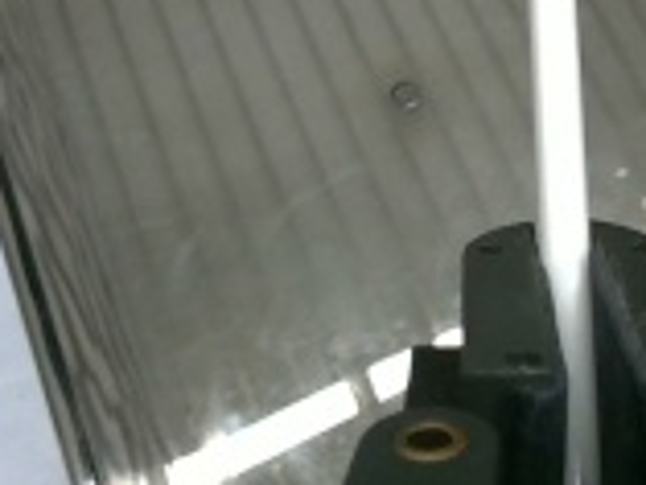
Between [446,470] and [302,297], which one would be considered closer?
[446,470]

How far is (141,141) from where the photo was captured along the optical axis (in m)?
0.208

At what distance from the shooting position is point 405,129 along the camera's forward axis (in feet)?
0.680

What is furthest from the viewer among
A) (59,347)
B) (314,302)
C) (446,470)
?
(314,302)

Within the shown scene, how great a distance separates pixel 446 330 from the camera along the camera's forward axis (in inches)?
7.45

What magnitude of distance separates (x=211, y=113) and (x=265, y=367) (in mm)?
61

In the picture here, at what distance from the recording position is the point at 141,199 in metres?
0.203

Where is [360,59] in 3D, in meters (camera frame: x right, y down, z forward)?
(0.010, -0.044, 0.215)

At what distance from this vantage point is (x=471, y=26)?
0.712 feet

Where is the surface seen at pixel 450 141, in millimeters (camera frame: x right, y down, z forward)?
(30, -23, 206)

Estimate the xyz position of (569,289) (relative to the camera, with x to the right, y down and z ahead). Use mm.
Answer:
(27, 5, 95)

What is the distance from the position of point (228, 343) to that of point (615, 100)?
0.107 metres

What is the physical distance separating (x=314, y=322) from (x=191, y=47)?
0.241ft

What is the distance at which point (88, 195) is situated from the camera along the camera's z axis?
203 mm

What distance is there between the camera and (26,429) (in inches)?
7.42

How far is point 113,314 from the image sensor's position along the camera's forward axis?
7.58 inches

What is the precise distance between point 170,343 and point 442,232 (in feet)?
0.202

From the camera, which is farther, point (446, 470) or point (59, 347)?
point (59, 347)

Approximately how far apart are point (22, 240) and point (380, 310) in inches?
3.45

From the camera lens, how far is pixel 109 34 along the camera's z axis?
8.60 inches

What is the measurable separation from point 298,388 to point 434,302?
34mm

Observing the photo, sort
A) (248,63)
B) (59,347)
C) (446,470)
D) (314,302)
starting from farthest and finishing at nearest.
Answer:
(248,63) → (314,302) → (59,347) → (446,470)
